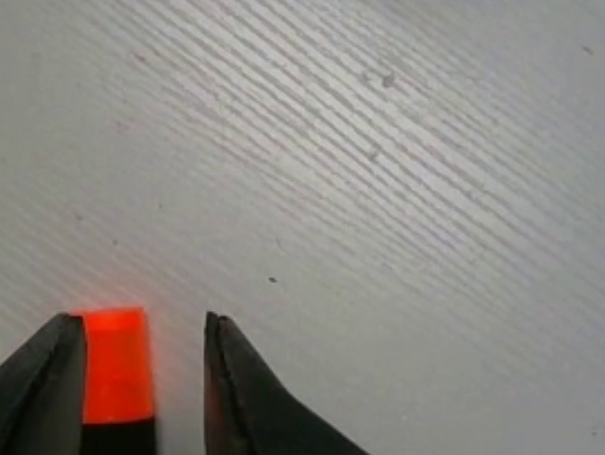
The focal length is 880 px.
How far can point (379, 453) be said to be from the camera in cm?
25.9

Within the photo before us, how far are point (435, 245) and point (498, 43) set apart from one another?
0.203 ft

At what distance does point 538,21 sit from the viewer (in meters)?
0.268

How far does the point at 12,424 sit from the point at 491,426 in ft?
0.629

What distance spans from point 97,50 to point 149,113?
0.026 m

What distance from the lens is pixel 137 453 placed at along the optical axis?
0.246m

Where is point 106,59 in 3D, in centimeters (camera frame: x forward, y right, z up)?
(26.7, -6.1, 5.2)

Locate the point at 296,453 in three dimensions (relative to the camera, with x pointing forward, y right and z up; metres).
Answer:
(0.088, -0.001, -0.023)

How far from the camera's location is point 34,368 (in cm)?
11.2

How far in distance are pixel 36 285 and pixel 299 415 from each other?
18.1 cm

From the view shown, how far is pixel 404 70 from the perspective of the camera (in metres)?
0.267

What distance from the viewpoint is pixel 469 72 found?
26.7 cm

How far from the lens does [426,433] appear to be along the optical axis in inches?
10.20

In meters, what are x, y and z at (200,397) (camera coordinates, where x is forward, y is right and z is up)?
(0.260, -0.031, -0.051)

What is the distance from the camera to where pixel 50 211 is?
26.3 cm

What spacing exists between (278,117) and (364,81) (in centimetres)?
2.7

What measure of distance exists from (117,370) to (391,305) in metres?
0.082

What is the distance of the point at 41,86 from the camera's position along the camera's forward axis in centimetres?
26.6
